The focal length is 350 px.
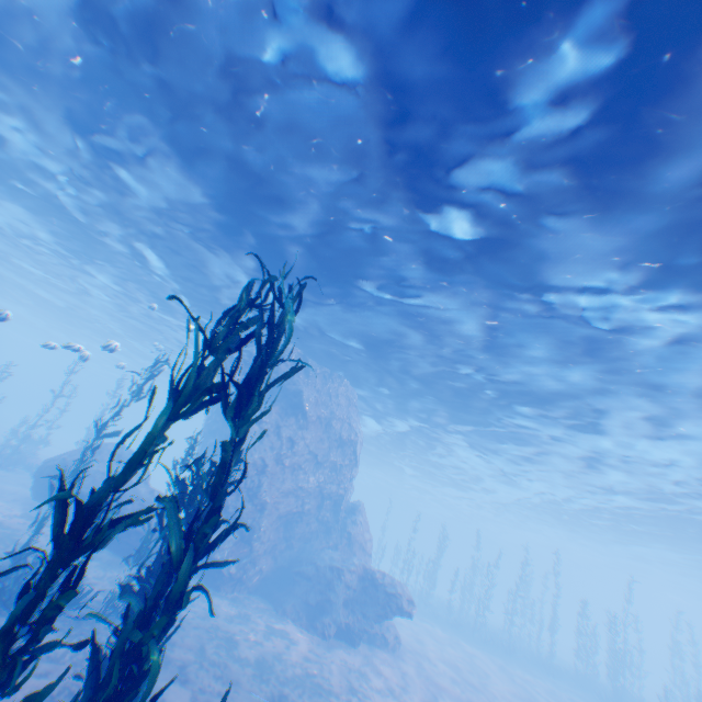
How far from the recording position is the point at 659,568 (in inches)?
1713

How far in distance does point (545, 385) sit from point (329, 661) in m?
13.9

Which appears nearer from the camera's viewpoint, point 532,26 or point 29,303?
point 532,26

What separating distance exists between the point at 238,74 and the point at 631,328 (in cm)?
1296

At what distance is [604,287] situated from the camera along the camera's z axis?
9.86 metres

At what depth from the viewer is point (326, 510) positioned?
67.6ft

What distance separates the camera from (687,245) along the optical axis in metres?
8.03

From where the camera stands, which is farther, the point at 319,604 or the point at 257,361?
the point at 319,604

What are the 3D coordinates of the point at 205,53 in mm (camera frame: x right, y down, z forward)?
(-3358, -6880, 8109)

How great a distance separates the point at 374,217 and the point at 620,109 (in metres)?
5.96

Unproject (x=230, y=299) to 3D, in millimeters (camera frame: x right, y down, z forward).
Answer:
(-6635, -2818, 19391)

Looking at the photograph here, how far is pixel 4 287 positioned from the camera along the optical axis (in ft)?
120

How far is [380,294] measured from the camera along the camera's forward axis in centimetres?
1395

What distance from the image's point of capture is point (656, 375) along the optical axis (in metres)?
12.3

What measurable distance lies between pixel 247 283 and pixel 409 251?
29.5ft

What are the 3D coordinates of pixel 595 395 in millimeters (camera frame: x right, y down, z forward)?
(10288, 1873, 14797)

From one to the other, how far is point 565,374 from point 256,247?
44.4ft

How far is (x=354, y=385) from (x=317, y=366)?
10.3ft

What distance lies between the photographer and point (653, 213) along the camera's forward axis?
25.2ft

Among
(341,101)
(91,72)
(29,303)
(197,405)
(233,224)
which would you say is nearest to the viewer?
(197,405)

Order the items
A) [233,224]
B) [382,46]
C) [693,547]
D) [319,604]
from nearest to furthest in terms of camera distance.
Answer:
[382,46], [233,224], [319,604], [693,547]

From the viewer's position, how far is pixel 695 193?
708cm

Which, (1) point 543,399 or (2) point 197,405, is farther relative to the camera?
(1) point 543,399
